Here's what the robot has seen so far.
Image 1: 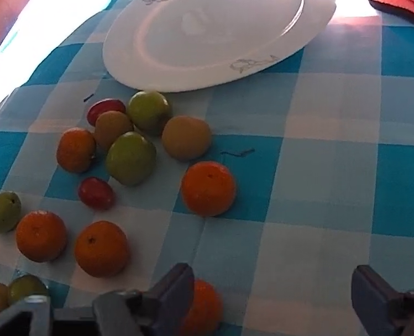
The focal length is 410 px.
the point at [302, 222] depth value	8.5 inches
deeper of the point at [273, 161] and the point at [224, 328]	the point at [273, 161]
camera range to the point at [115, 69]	12.8 inches
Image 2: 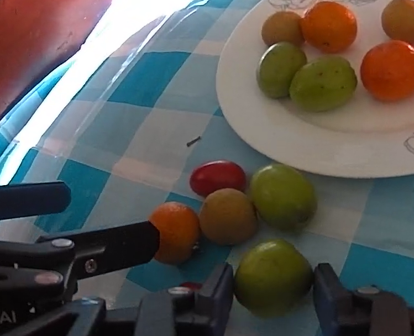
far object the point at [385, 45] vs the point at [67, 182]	the point at [67, 182]
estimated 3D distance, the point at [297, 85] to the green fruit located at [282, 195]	2.6 inches
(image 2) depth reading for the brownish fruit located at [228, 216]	7.6 inches
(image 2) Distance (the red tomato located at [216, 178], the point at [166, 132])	3.1 inches
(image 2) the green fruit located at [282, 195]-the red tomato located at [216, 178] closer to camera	the green fruit
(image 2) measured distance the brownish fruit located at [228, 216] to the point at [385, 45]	4.7 inches
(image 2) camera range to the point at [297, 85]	8.5 inches
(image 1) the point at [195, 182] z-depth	8.9 inches
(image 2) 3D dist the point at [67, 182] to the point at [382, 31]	9.8 inches
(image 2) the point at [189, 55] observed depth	12.6 inches
